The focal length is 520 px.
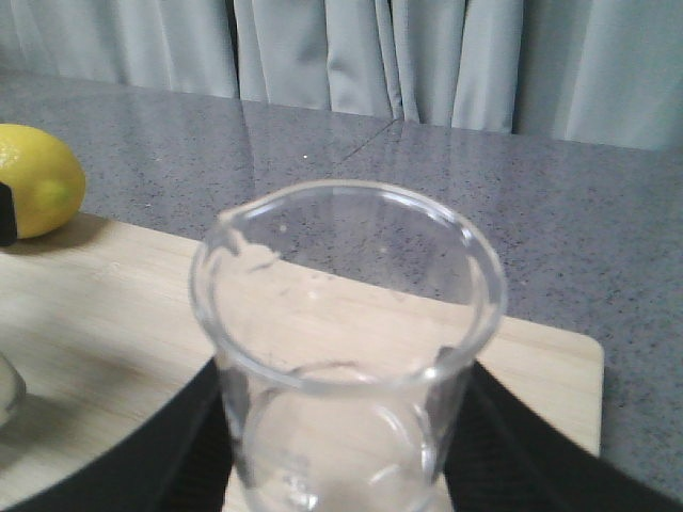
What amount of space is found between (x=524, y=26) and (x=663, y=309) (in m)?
0.309

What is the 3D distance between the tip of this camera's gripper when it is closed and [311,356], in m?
0.015

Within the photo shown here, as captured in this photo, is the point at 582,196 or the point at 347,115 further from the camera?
the point at 347,115

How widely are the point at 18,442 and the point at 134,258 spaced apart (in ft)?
0.387

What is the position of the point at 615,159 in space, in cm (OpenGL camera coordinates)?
(23.1, 7.3, -45.1)

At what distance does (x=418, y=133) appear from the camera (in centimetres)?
51.6

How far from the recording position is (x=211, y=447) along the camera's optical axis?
0.088 meters

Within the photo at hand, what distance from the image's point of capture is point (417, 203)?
10.3 cm

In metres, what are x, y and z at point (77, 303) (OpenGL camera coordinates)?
(-0.128, -0.028, -0.252)

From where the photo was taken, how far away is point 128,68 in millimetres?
707

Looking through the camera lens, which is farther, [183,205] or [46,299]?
[183,205]

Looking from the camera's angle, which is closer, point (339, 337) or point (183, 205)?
point (339, 337)

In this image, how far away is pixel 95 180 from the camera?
1.401 ft

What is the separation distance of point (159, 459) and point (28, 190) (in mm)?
247

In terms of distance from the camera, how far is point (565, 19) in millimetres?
461

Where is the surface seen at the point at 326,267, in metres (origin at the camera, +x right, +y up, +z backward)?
(-0.004, -0.005, -0.110)

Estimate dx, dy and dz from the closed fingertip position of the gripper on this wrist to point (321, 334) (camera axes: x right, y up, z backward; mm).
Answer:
(-6, 10, -9)

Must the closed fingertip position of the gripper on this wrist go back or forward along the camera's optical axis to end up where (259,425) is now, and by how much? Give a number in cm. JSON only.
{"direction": "back", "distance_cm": 2.7}

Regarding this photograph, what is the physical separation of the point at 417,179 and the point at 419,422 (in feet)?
1.120

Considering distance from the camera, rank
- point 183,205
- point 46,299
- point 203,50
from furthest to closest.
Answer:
point 203,50 > point 183,205 > point 46,299

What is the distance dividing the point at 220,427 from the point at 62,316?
0.611 ft

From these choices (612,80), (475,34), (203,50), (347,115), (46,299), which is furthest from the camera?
(203,50)

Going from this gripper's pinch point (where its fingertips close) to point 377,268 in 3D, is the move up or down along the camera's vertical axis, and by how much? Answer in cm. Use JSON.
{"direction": "up", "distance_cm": 2.7}

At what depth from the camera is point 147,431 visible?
81 millimetres

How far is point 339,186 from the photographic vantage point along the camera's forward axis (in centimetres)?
10.6

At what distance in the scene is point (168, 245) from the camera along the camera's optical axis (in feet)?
0.974

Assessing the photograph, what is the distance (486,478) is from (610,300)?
22.9cm
